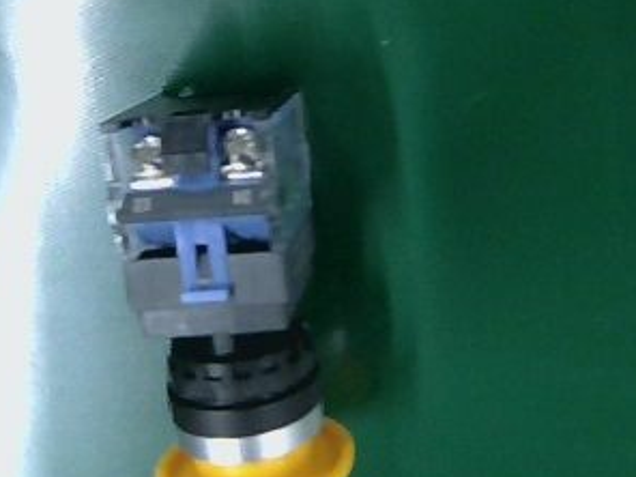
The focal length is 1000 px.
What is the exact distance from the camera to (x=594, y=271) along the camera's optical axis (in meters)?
0.197

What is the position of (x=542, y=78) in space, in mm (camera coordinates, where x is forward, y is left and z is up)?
(188, -43, 31)

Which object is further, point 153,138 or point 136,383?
point 136,383

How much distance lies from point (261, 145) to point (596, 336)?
0.079m

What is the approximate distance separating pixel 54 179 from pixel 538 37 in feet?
0.330

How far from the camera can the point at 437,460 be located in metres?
0.213

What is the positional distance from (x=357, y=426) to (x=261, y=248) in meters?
0.053

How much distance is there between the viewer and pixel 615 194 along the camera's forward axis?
0.192 metres

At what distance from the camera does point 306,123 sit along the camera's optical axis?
0.642 feet

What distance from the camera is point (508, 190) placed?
19.5 centimetres

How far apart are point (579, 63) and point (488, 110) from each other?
0.063ft

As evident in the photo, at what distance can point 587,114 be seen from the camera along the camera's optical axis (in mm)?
188

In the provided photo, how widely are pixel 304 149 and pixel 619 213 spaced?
63 millimetres

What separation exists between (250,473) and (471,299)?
0.179 feet

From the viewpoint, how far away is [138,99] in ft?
0.655

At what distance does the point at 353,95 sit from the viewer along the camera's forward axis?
19.3 centimetres

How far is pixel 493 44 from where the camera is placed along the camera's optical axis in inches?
7.36

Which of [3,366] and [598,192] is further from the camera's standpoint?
[3,366]

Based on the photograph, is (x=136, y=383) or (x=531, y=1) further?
(x=136, y=383)

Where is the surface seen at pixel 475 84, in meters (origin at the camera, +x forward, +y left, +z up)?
(0.190, -0.030, 0.030)

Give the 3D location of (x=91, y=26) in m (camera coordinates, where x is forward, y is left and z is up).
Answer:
(0.196, 0.044, 0.041)
